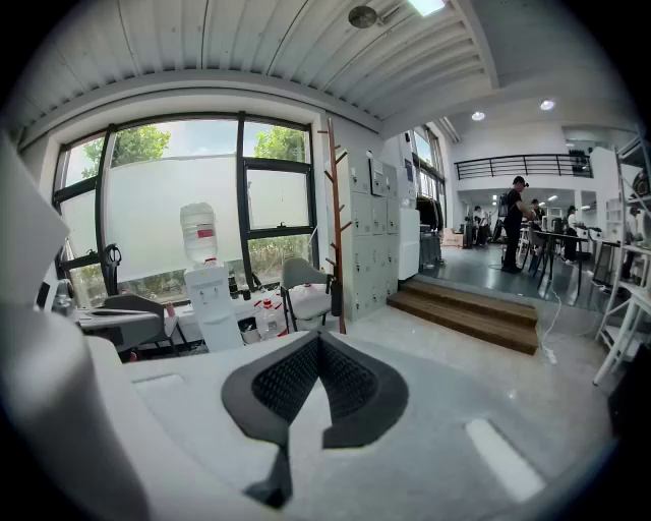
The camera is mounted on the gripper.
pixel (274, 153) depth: 1.64 metres
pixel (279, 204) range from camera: 1.79 metres
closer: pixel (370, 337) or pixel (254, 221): pixel (370, 337)
